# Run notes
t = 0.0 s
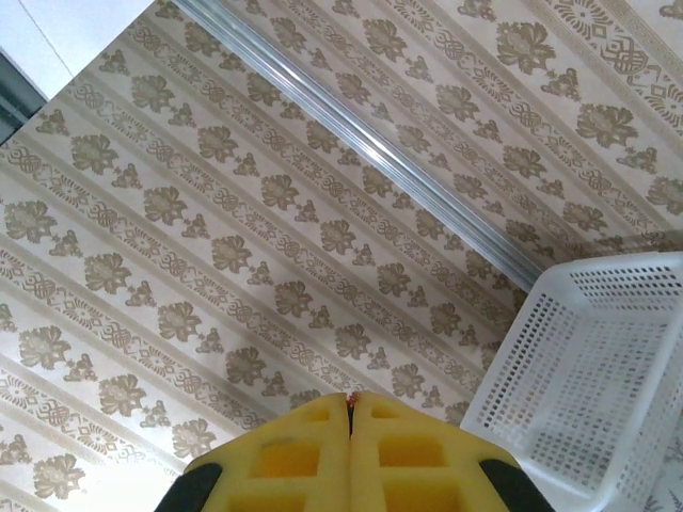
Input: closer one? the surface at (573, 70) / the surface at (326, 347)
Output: The surface at (573, 70)
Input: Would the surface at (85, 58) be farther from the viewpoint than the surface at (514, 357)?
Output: Yes
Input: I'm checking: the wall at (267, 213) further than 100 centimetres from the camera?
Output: No
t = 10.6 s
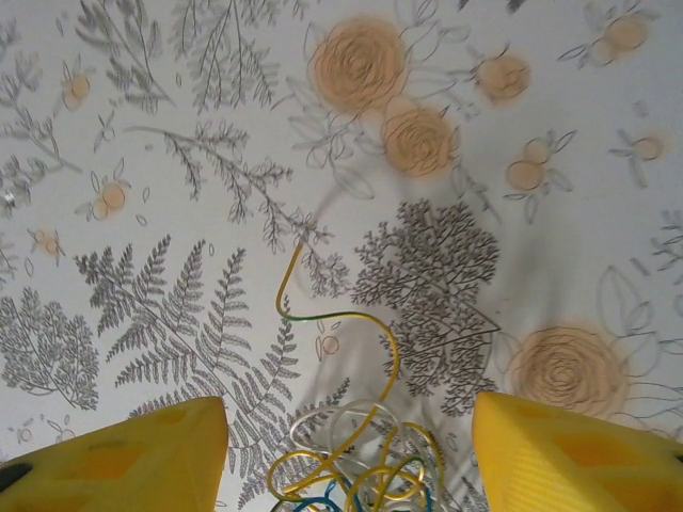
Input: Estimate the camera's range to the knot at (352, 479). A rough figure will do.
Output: 17 centimetres
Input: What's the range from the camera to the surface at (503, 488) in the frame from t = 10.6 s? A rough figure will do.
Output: 8 centimetres
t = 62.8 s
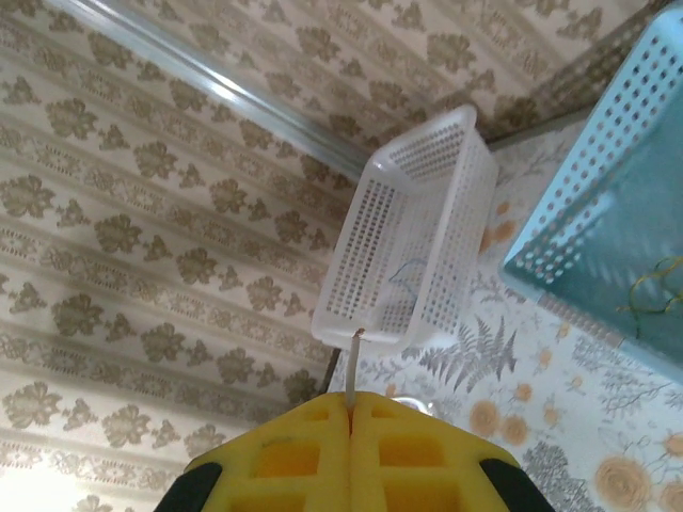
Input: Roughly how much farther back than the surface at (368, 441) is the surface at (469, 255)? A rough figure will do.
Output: 48 centimetres
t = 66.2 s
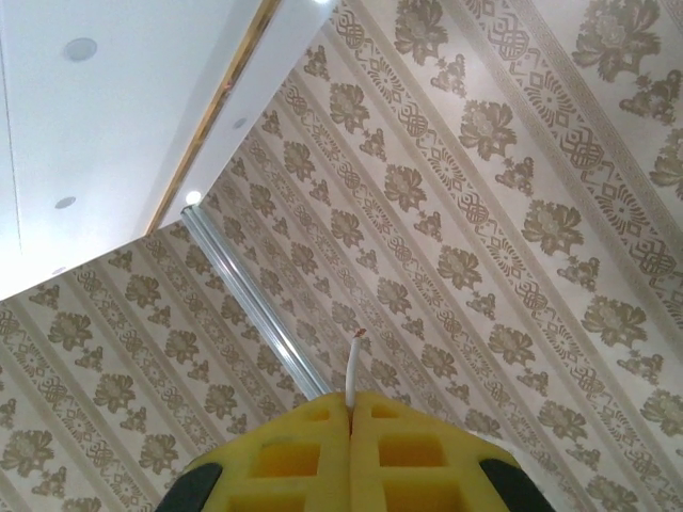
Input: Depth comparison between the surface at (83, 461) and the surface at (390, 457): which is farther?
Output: The surface at (83, 461)
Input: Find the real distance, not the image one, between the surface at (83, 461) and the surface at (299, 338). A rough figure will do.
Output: 44 centimetres
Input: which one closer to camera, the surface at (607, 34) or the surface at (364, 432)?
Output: The surface at (364, 432)
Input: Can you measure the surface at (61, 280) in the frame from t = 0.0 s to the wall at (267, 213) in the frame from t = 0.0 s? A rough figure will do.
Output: 34 centimetres
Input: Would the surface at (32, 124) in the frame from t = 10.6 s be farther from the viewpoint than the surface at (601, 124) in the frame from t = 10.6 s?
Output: Yes
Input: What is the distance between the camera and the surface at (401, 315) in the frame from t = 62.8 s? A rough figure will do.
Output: 66 centimetres
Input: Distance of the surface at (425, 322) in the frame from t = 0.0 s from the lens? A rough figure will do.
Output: 81 centimetres
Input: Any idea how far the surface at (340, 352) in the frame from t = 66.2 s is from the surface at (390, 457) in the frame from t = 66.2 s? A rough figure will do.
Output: 80 centimetres
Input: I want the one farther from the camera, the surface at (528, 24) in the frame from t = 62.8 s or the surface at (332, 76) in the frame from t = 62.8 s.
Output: The surface at (332, 76) in the frame from t = 62.8 s
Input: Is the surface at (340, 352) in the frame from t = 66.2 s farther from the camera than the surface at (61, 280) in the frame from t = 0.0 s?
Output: Yes
